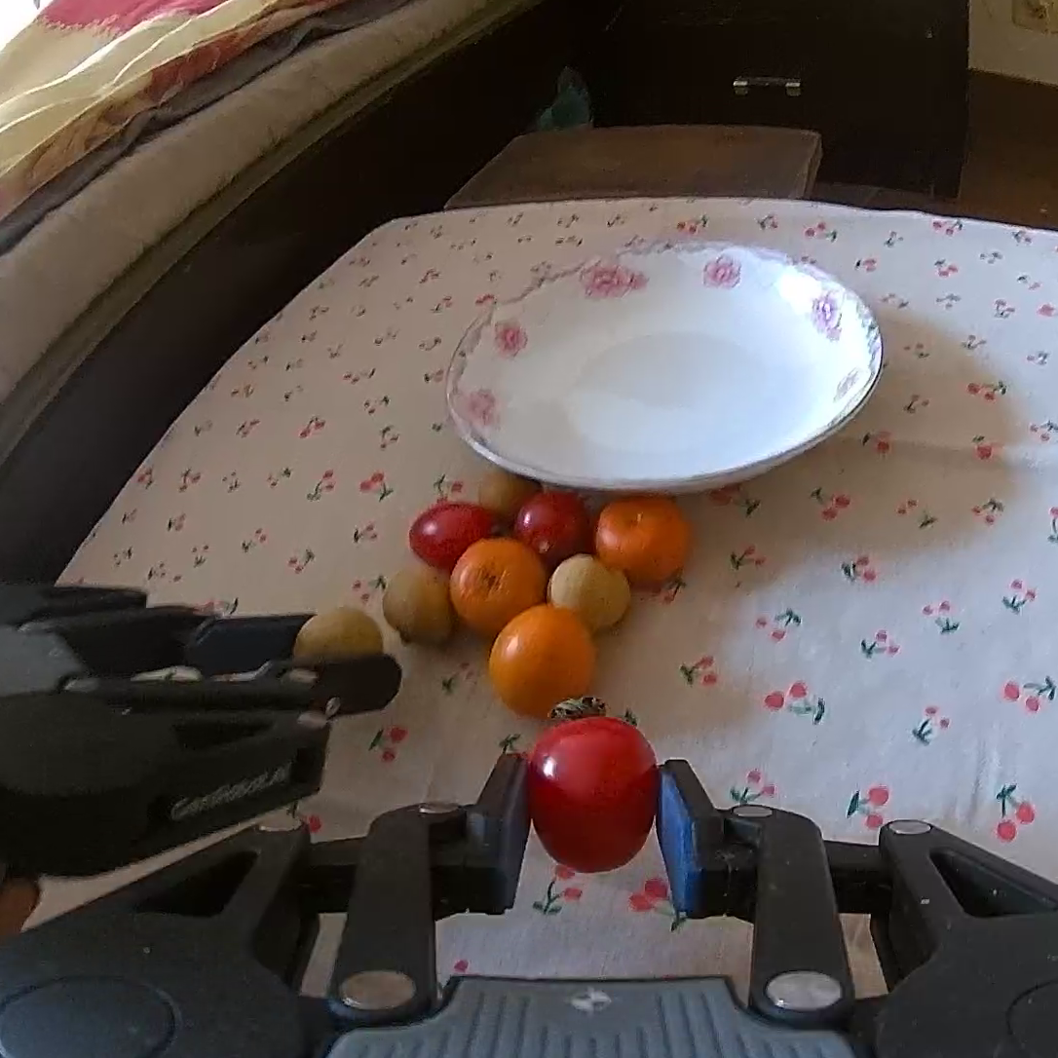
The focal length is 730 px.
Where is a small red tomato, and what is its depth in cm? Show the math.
Location: (590, 772)
Edges: (592, 718), (592, 871)
Size in pixels = 871 - 718 = 153 px
Real size ≈ 3.1 cm
Distance = focal length * real size / size in pixels = 730 * 3.1 / 153 = 14.8 cm
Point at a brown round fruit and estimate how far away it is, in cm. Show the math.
Location: (417, 604)
Edges: (418, 565), (418, 642)
Size in pixels = 642 - 565 = 77 px
Real size ≈ 2.7 cm
Distance = focal length * real size / size in pixels = 730 * 2.7 / 77 = 25.6 cm
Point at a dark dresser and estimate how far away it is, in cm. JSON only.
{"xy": [839, 33], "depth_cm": 67.9}
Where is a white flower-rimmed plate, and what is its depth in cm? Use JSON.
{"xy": [661, 367], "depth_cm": 32.2}
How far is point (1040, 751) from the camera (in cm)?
19.4
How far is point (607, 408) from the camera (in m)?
0.31
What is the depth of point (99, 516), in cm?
36.7
